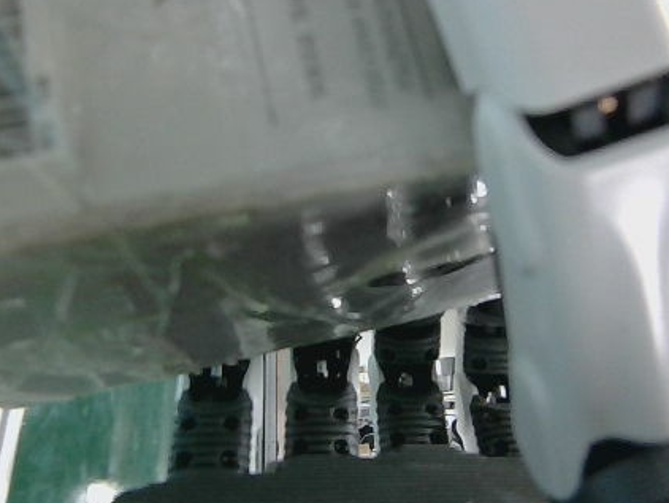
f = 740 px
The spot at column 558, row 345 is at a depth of 7.5cm.
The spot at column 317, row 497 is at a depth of 11.3cm.
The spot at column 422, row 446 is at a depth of 15.4cm.
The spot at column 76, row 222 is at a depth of 7.9cm.
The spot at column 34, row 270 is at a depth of 8.5cm.
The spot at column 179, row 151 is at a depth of 8.1cm.
